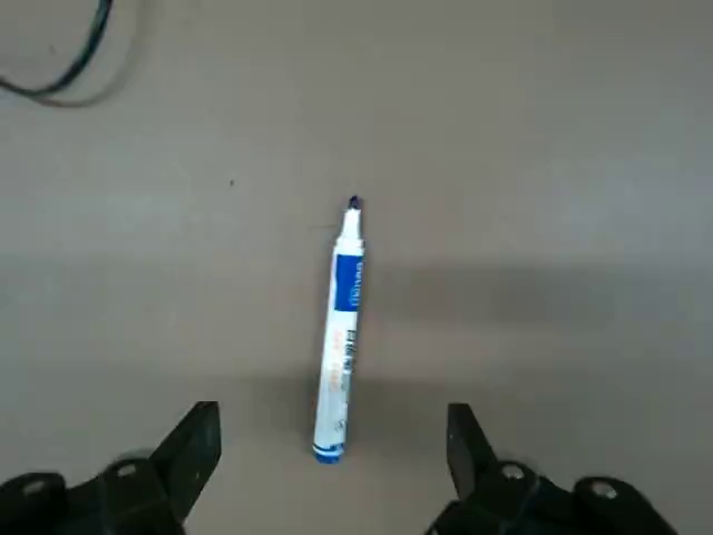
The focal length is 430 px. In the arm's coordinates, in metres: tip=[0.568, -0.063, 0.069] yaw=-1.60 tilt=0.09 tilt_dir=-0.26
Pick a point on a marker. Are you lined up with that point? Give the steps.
Marker: at (340, 336)
Going straight down, the gripper lands at: (341, 369)
Gap right in the image: about 0.000 m
Gap up in the image: about 0.017 m
Image right, in the arm's axes = (cos(yaw), sin(yaw)) = (cos(-1.60), sin(-1.60)) = (-0.029, -1.000)
Image up, in the arm's axes = (-sin(yaw), cos(yaw)) = (1.000, -0.029)
Move = gap right * image right + gap up * image up = 0.000 * (-0.029, -1.000) + 0.017 * (1.000, -0.029) = (0.017, 0.000) m
New position = tip + move = (0.568, -0.063) + (0.017, 0.000) = (0.585, -0.063) m
Length of the move = sqrt(0.017^2 + 0.000^2) = 0.017 m
Lined up (within 0.02 m)? 0.017 < 0.02, so yes
